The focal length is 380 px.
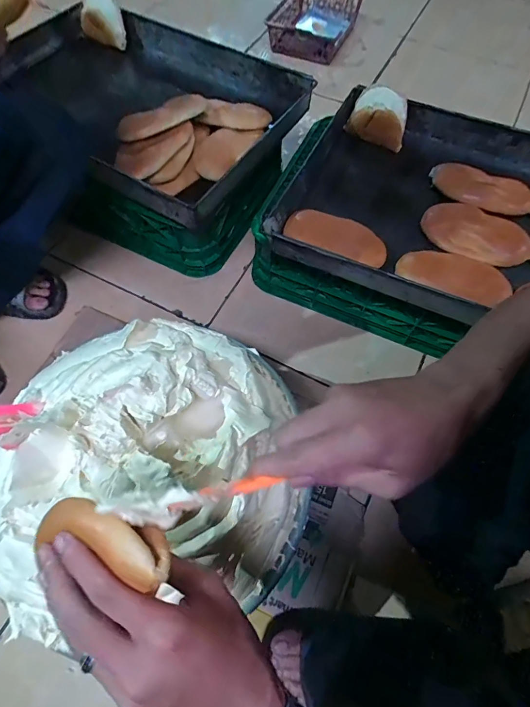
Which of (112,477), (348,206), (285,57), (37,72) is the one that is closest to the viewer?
(112,477)

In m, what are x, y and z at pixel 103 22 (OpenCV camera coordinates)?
(-0.367, -0.748, 0.876)

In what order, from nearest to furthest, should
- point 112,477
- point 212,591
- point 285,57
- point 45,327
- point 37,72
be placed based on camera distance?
point 212,591 → point 112,477 → point 45,327 → point 37,72 → point 285,57

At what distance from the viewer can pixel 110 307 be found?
0.77 m

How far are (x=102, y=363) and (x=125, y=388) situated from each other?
7.3 centimetres

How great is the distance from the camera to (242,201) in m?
0.79

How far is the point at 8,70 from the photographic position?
0.85m

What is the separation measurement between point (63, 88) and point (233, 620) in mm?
1104

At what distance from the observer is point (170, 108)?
28.12 inches

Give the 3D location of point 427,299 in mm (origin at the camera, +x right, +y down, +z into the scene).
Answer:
(242, -79, 561)

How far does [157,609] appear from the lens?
213 mm

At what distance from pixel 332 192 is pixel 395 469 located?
573 millimetres

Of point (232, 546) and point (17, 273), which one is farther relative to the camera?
point (17, 273)

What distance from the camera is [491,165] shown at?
28.83 inches

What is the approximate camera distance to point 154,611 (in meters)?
0.21

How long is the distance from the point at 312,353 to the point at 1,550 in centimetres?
54.4

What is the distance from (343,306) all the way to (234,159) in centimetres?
34.4

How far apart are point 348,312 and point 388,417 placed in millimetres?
536

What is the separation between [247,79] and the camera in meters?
0.82

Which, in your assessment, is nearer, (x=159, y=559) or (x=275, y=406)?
(x=159, y=559)

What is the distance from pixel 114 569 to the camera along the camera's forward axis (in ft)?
0.71

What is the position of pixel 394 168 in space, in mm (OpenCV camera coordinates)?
(254, -360, 745)

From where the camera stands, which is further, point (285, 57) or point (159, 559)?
point (285, 57)
